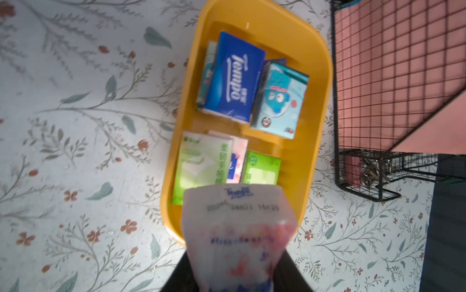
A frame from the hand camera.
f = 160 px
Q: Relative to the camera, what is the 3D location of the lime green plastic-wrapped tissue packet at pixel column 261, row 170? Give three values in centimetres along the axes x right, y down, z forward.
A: 3.6, 3.0, 20.8
